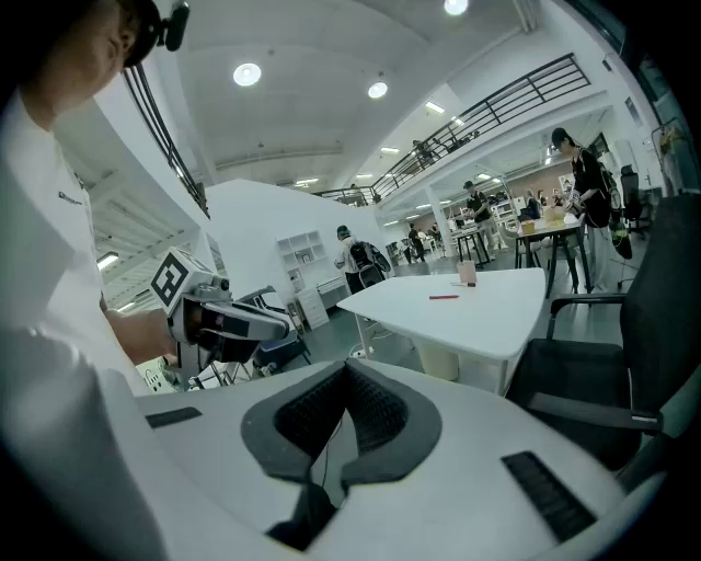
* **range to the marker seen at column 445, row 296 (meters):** 0.70
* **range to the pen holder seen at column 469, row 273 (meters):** 0.69
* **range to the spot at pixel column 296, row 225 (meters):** 3.51
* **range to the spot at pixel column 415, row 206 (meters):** 6.00
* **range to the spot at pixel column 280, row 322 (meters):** 0.19
